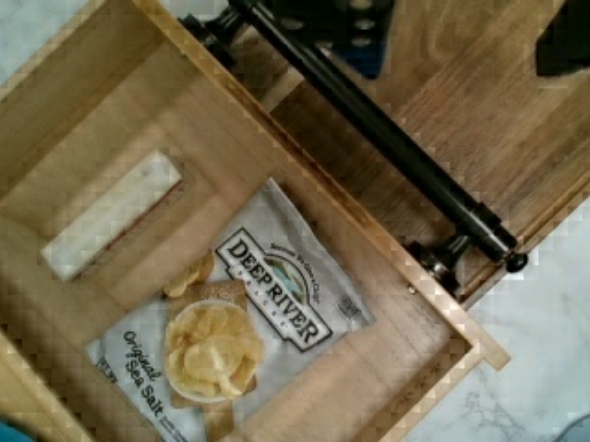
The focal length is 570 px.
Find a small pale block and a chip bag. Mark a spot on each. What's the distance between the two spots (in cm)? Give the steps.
Small pale block: at (109, 216), depth ≈ 41.8 cm
Chip bag: at (233, 323), depth ≈ 39.8 cm
Gap across the image ≈ 12.0 cm
Depth gap = 41.8 - 39.8 = 2.0 cm
Straight-line distance = √(gap across the image² + depth gap²) = √(12.0² + 2.0²) = 12.2 cm
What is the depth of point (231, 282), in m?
0.406
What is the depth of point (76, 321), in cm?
44.6
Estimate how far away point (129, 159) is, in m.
0.456
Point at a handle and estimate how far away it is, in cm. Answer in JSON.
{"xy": [382, 139], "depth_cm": 38.3}
